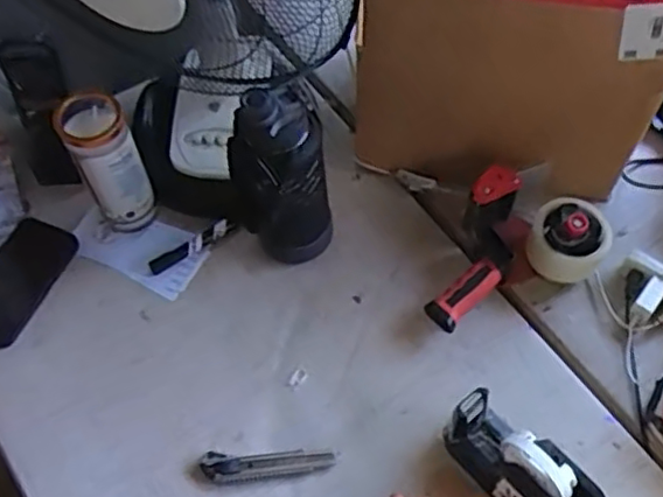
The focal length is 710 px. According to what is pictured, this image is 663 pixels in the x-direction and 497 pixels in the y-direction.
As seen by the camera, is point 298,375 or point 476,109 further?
point 476,109

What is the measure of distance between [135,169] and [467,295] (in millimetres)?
442

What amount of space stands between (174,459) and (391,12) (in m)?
0.573

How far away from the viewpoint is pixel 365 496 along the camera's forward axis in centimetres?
78.9

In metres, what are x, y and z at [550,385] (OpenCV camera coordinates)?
(0.274, 0.171, 0.860)

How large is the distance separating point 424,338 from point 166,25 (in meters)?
0.456

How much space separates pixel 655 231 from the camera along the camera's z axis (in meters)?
0.981

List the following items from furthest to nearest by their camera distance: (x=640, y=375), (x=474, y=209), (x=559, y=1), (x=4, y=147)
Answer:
(x=4, y=147) > (x=474, y=209) > (x=640, y=375) > (x=559, y=1)

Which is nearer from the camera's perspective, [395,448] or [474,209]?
[395,448]

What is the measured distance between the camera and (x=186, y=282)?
0.972 m

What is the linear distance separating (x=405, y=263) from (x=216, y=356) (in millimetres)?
277

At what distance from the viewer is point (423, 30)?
0.866m

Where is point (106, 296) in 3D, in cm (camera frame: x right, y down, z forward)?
(-29.2, 6.5, 96.6)

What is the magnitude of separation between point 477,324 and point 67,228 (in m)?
0.570

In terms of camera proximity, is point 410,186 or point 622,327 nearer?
point 622,327

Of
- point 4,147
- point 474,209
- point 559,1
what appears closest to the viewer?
point 559,1

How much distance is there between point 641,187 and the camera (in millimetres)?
996

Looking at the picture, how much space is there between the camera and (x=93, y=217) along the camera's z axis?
100.4 centimetres

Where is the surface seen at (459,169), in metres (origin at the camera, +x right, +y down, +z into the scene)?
(0.195, -0.119, 1.078)

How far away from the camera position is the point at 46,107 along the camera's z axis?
39.79 inches

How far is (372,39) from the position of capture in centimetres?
89.2

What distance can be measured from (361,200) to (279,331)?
22.9 centimetres

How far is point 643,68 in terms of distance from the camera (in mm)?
803
